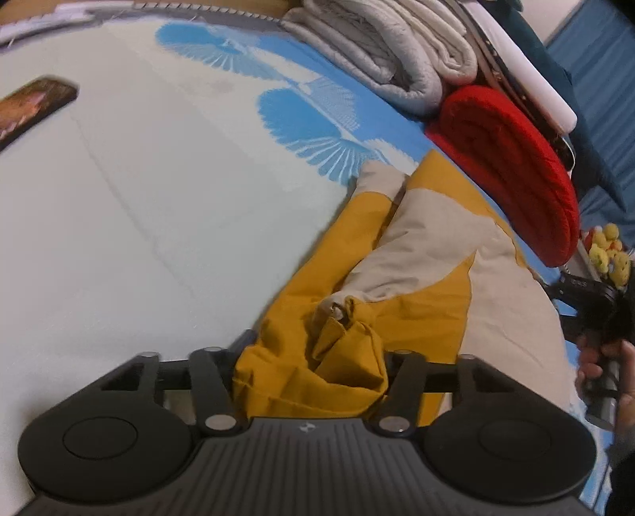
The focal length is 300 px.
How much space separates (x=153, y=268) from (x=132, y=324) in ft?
0.14

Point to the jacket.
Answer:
[417,254]

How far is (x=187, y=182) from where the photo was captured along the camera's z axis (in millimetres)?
227

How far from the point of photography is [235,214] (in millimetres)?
234

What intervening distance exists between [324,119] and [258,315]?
34.1 centimetres

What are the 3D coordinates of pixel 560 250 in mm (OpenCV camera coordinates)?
(680, -39, 583)

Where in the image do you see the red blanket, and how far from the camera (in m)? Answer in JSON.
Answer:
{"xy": [512, 159], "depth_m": 0.563}

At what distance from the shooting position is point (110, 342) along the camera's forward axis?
0.14 metres

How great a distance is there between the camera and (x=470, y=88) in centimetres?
57.2

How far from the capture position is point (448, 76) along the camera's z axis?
588 mm

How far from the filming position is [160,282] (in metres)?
0.17

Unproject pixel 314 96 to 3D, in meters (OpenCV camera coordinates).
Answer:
(0.012, -0.288, 0.452)

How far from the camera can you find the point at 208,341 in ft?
0.56

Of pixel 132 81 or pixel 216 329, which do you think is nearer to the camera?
pixel 216 329

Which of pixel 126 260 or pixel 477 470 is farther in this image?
pixel 126 260

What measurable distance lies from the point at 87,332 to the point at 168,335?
5.2 cm

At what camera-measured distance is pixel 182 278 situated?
0.18 m

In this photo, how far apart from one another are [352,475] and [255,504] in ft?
0.06

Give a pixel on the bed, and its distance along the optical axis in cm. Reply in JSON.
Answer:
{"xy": [139, 222], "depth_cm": 18.6}

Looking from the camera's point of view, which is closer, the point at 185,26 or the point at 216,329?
the point at 216,329
